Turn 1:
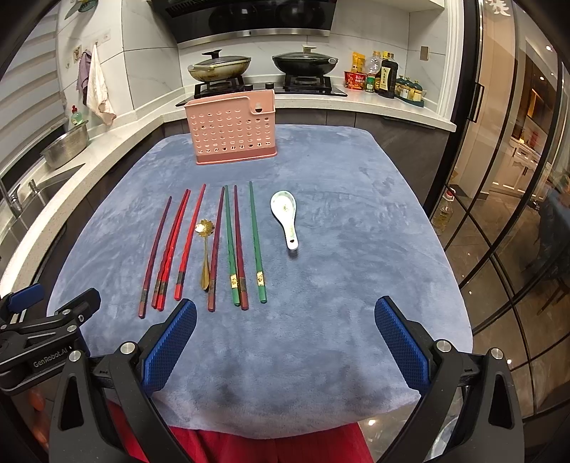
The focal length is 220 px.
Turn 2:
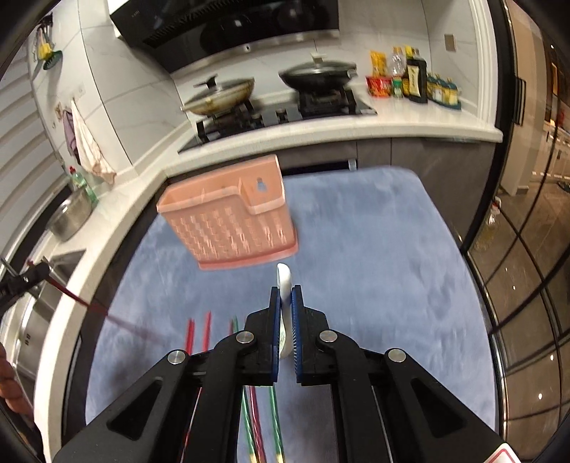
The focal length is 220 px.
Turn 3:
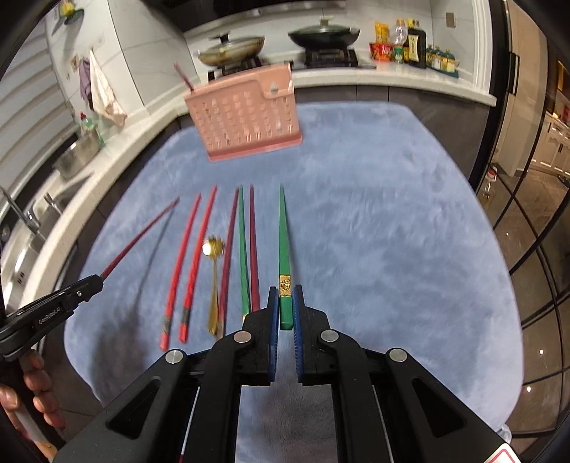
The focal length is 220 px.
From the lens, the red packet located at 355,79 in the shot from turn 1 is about 93 cm away.
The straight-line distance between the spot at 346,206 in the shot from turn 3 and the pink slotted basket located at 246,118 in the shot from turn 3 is 22 cm.
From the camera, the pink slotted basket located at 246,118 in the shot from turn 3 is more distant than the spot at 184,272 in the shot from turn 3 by 8 cm.
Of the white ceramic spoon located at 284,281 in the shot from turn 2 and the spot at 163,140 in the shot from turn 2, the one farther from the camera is the spot at 163,140 in the shot from turn 2.
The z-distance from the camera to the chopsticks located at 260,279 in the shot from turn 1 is 26 cm.
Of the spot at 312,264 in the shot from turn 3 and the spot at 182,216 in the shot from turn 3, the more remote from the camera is the spot at 182,216 in the shot from turn 3.
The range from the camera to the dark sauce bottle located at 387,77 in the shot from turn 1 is 81 cm.
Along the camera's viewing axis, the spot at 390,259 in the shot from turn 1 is 27 cm out.
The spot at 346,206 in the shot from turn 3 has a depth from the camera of 27 cm.
